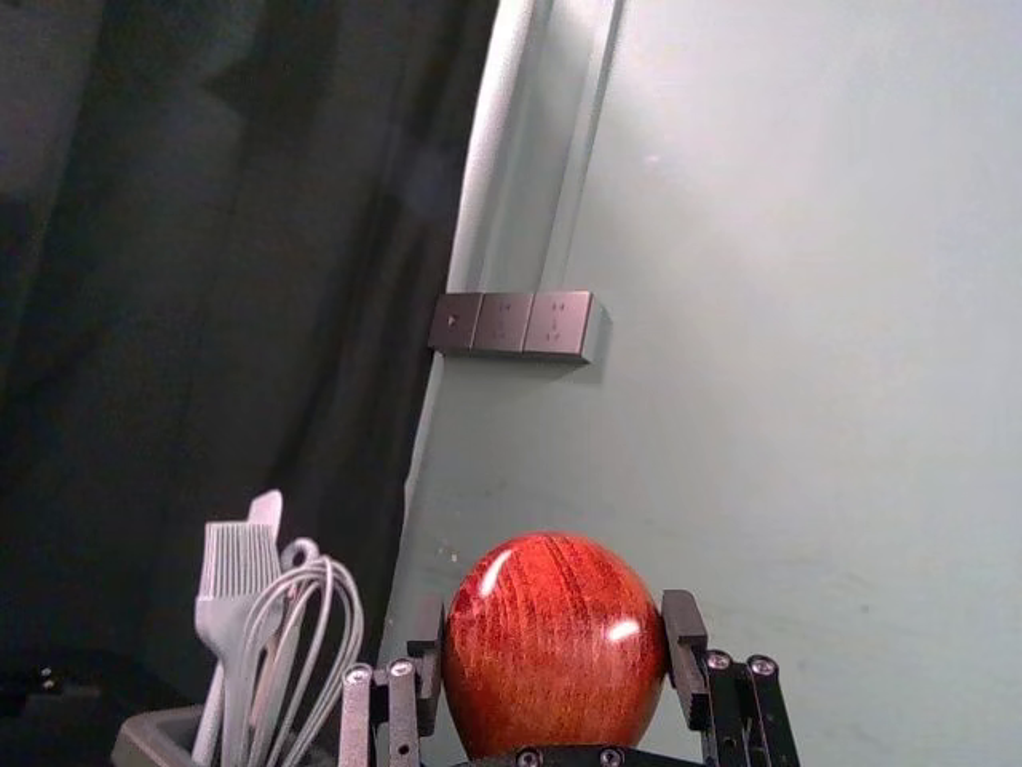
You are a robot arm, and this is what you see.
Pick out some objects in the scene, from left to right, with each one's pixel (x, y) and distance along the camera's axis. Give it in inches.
1. black curtain: [230, 280]; 30.5 in
2. gray silicone brush: [241, 560]; 10.4 in
3. gray silicone brush: [265, 508]; 12.0 in
4. gray wall socket: [561, 326]; 32.0 in

